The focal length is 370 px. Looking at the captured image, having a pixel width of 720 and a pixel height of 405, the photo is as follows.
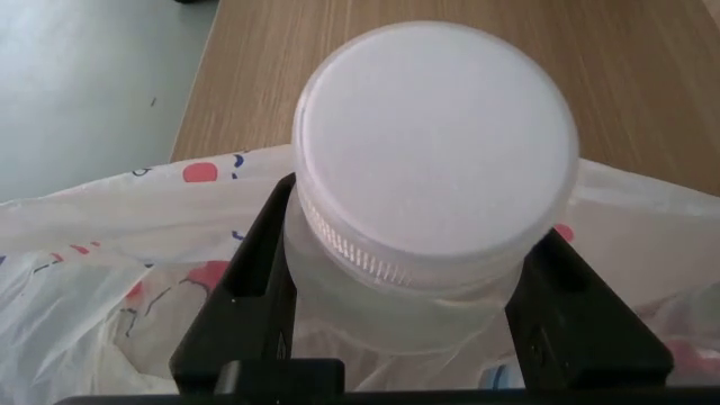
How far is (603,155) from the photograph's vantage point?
273 millimetres

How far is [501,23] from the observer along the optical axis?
0.345 metres

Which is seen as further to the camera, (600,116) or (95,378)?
(600,116)

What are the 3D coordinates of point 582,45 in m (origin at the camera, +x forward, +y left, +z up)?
(0.327, -0.198, 0.138)

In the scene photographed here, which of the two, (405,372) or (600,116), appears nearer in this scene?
(405,372)

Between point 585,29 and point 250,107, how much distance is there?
311 mm

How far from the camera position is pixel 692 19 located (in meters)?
0.337

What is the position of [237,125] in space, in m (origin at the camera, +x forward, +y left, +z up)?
(0.300, 0.100, 0.061)

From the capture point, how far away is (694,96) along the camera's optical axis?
297mm

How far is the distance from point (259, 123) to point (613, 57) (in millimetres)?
310

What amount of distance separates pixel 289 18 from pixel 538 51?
234mm

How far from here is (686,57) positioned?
1.034 feet

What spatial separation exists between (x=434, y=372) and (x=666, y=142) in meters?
0.246

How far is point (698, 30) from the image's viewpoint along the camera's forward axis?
329 millimetres

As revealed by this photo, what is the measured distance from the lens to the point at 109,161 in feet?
3.691

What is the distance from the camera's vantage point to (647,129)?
28.3 cm
